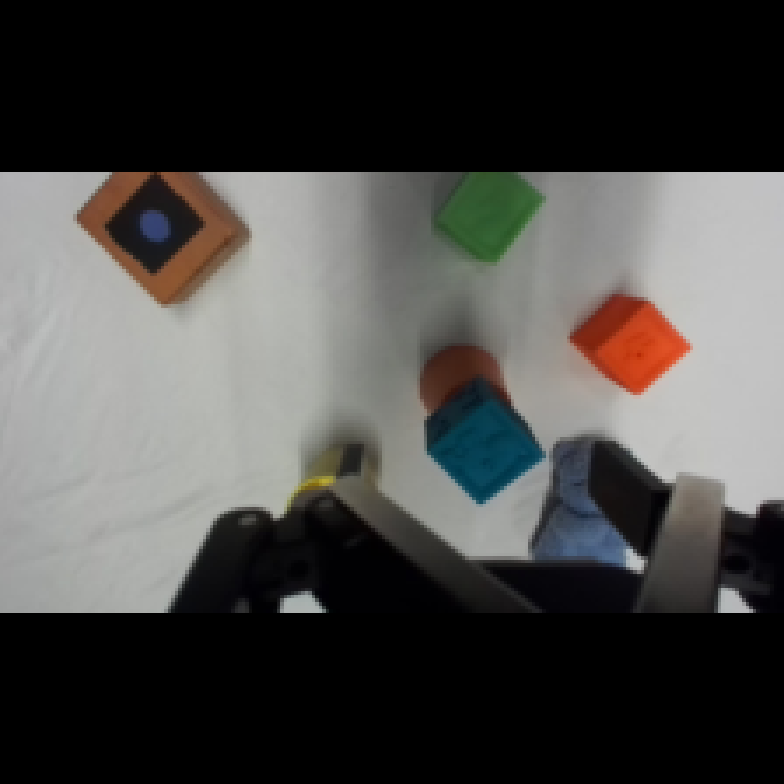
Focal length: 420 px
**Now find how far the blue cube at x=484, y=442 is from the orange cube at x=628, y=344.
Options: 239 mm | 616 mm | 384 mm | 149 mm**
149 mm

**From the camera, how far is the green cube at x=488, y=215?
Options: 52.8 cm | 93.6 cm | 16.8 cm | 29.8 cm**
29.8 cm

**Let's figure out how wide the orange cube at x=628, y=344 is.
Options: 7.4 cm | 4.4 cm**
7.4 cm

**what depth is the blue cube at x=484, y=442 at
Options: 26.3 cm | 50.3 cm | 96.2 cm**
26.3 cm

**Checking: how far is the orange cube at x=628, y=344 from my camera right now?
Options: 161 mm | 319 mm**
319 mm

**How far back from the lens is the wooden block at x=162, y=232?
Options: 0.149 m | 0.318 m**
0.318 m

